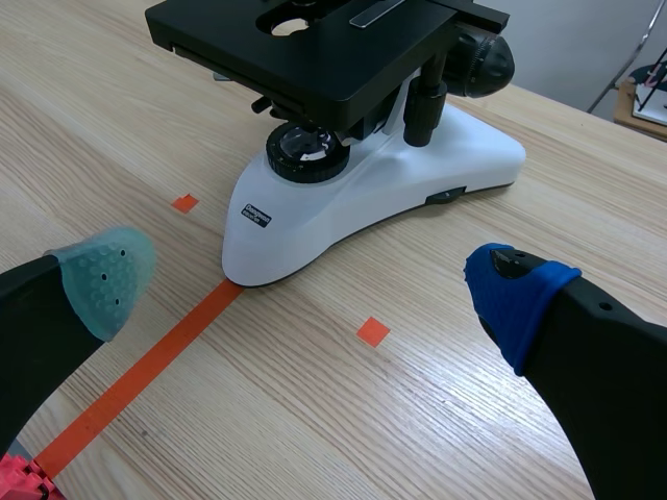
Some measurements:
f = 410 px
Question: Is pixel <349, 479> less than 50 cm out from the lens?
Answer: Yes

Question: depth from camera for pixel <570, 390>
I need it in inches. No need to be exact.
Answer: 3

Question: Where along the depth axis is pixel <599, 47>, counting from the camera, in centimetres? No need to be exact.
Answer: 122

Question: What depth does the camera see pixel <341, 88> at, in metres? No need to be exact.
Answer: 0.19

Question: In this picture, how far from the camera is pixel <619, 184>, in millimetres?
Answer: 423

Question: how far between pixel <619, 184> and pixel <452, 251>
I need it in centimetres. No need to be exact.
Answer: 21

